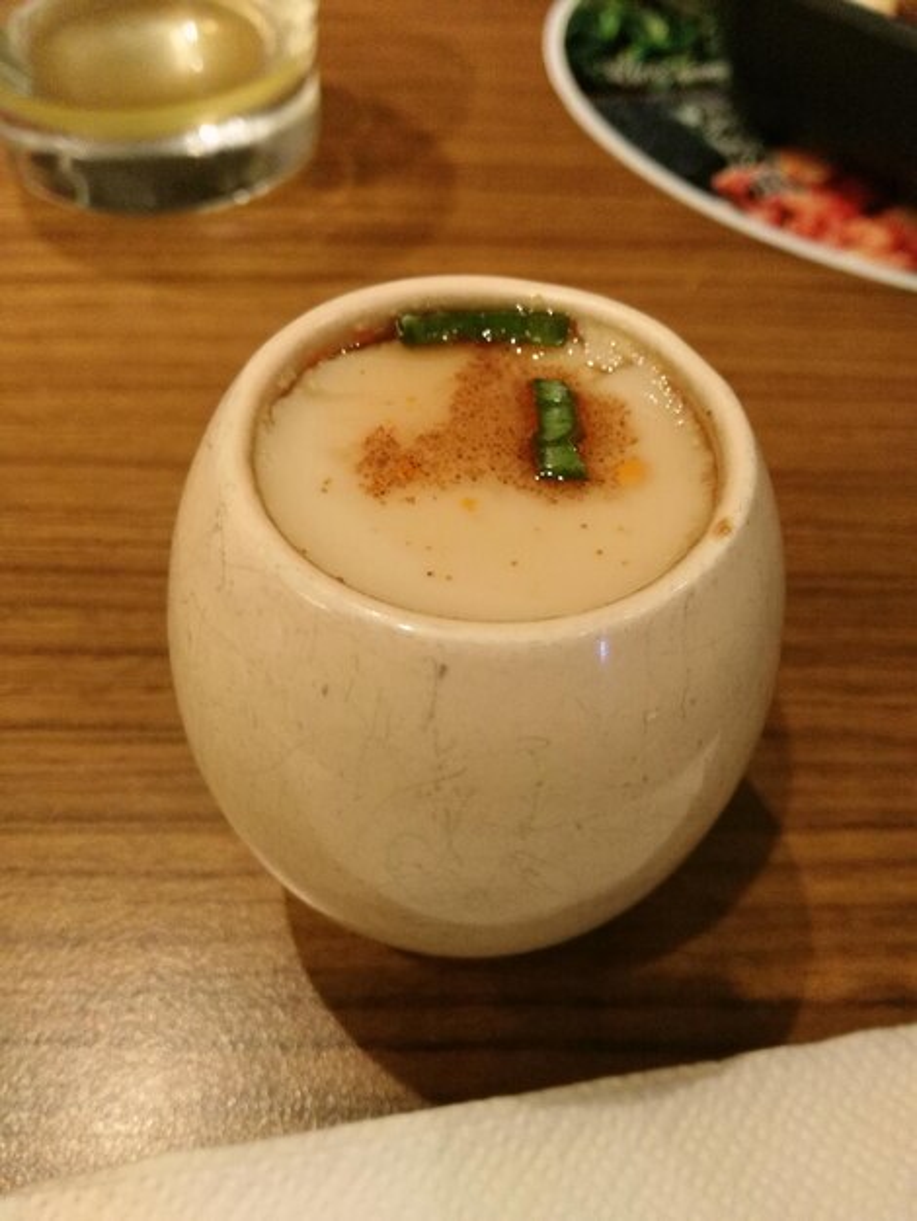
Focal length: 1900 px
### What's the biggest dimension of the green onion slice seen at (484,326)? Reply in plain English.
The overall length of the green onion slice seen at (484,326) works out to 23 millimeters.

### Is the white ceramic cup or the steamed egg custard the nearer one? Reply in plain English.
Comparing how far the white ceramic cup and the steamed egg custard are from the camera, the nearer is the white ceramic cup.

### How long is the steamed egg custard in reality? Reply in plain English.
In the real world, the longest dimension of the steamed egg custard is about 58 millimeters.

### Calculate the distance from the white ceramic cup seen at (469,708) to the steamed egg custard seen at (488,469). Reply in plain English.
Straight-line distance, the white ceramic cup seen at (469,708) to the steamed egg custard seen at (488,469): 43 millimeters.

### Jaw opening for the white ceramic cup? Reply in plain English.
The real width of the white ceramic cup is roughly 77 millimeters.

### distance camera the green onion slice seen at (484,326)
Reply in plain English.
Measured from the camera, the green onion slice seen at (484,326) is 256 millimeters away.

